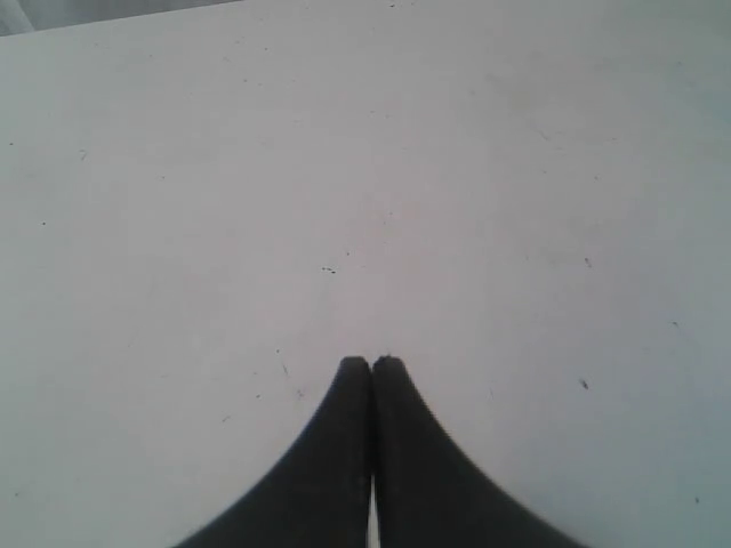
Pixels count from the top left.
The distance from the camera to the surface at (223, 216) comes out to 343 mm.
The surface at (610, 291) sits 273 mm from the camera.
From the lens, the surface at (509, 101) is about 409 mm away.
